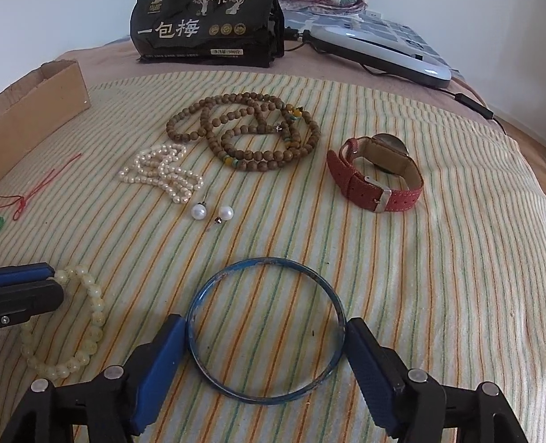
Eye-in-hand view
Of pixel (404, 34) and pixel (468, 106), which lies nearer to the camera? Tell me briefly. The nearer one is pixel (468, 106).
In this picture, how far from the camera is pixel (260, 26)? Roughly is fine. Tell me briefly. Depth: 278 mm.
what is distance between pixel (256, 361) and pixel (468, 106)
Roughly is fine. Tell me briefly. Estimated: 439 mm.
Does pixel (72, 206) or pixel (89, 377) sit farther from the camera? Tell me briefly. Pixel (72, 206) is more distant.
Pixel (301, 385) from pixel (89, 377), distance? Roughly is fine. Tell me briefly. Around 98 mm.
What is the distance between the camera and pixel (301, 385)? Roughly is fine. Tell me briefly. Depth: 99 mm.
